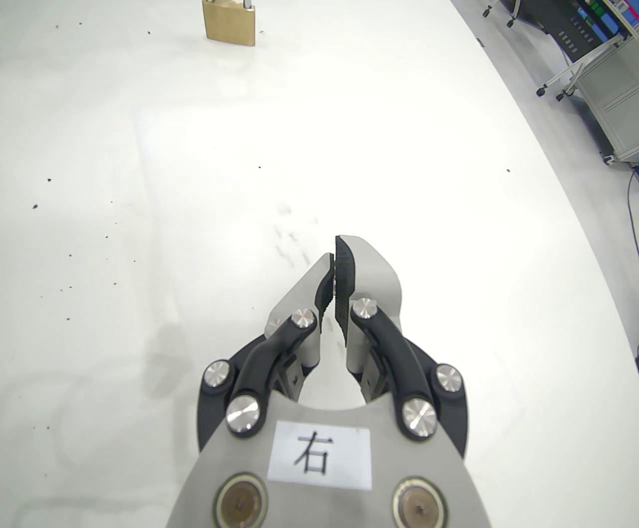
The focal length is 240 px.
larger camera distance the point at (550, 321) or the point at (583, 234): The point at (583, 234).
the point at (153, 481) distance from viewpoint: 4.6 in.
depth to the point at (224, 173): 7.0 in.
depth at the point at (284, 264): 6.6 in.
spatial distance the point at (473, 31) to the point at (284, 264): 117.8 in.
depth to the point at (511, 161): 10.6 in.
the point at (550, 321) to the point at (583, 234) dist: 5.8 in.
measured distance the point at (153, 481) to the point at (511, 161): 16.6 in.
